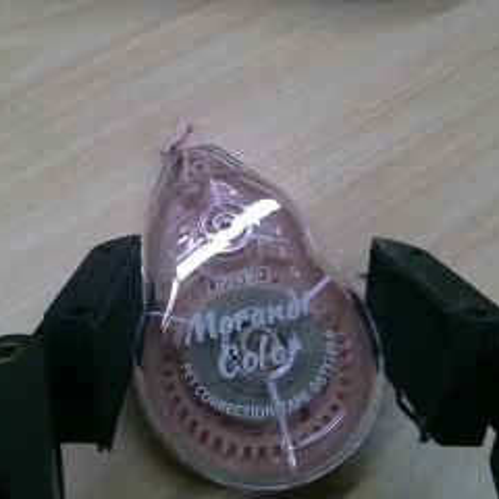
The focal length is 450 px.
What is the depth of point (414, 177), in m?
0.131
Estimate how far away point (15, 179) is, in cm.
12.9
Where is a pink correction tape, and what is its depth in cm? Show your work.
Pixel: (258, 366)
Edges: (146, 299), (366, 312)
Apparent size = sqrt((366 - 146)^2 + (312 - 299)^2) = 220 px
Physical size ≈ 4.2 cm
Distance from the camera = focal length * physical size / apparent size = 450 * 4.2 / 220 = 8.6 cm
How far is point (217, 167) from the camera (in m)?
0.103
